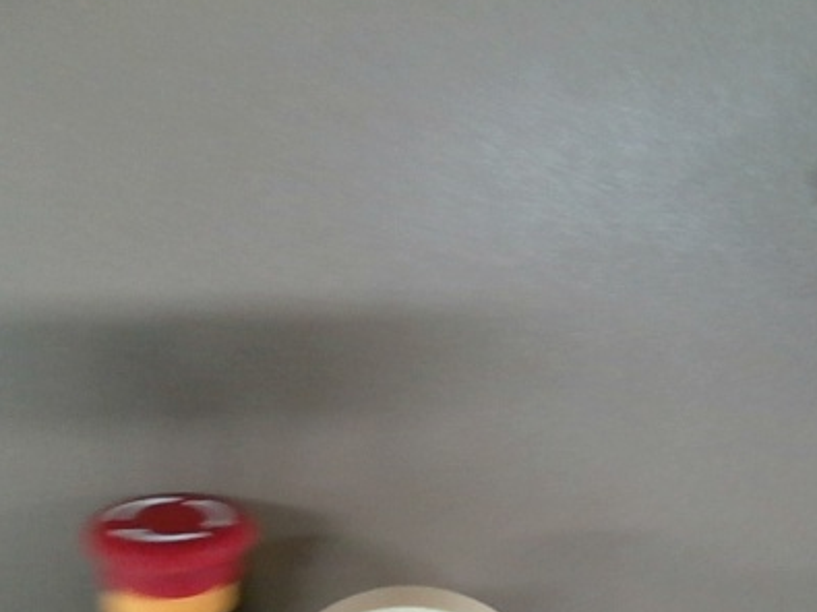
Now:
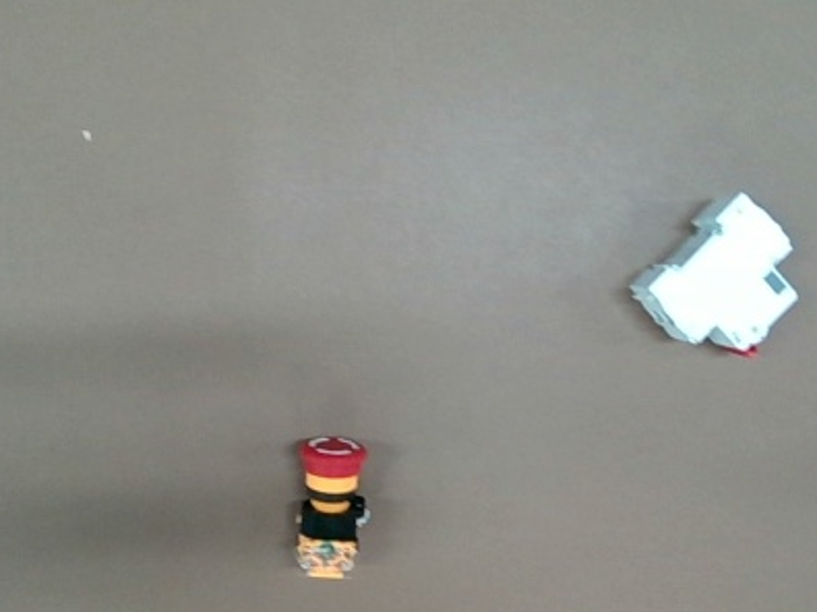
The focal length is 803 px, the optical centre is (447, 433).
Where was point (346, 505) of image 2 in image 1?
out of view
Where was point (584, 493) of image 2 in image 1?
out of view
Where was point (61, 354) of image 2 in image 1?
out of view
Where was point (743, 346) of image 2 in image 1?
out of view
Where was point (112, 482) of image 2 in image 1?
out of view
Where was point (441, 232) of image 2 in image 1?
[425, 37]
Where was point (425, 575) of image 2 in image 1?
out of view
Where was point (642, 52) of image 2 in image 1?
out of view
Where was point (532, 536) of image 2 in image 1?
out of view
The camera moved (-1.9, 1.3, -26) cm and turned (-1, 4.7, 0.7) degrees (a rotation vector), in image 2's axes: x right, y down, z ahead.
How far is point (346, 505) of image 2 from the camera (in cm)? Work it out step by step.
In image 1: out of view, so can't triangulate
Estimated depth ~ 45.7 cm
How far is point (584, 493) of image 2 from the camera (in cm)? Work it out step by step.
In image 1: out of view, so can't triangulate
Estimated depth ~ 49.5 cm
